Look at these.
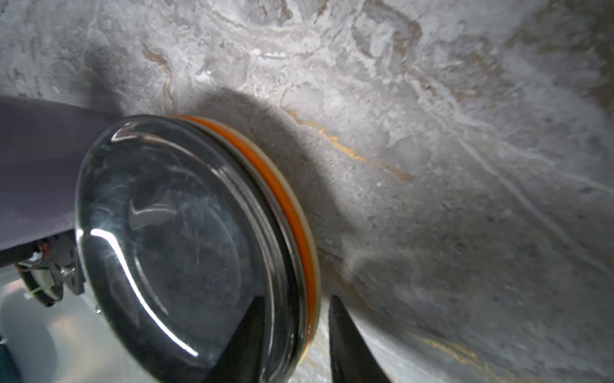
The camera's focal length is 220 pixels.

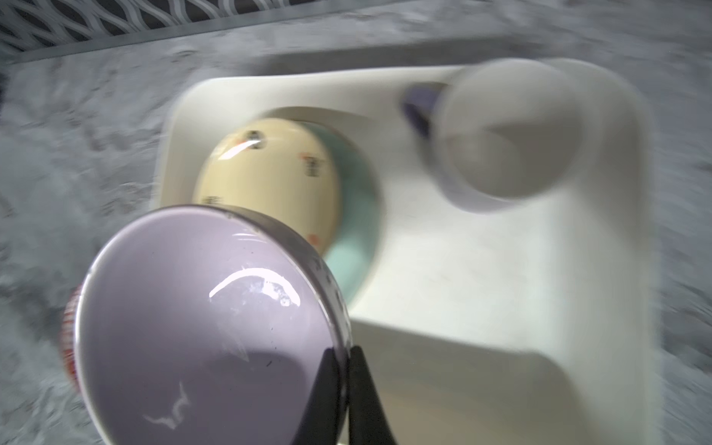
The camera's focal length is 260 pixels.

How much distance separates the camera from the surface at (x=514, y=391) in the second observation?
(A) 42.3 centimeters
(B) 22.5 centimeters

(B)

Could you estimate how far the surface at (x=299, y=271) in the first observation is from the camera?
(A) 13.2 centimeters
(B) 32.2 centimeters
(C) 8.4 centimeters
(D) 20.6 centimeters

(C)

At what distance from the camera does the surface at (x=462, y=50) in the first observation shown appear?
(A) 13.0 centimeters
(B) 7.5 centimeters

(B)

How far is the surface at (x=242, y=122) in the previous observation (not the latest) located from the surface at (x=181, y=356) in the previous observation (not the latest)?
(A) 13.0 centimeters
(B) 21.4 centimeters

(A)

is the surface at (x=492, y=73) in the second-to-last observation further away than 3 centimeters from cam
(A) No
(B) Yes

(B)

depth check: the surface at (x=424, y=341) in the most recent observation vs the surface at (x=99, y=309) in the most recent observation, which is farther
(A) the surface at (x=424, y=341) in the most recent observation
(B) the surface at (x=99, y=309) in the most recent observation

(A)

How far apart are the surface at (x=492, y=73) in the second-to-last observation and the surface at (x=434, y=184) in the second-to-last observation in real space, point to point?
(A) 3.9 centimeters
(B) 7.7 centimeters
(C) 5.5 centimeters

(A)

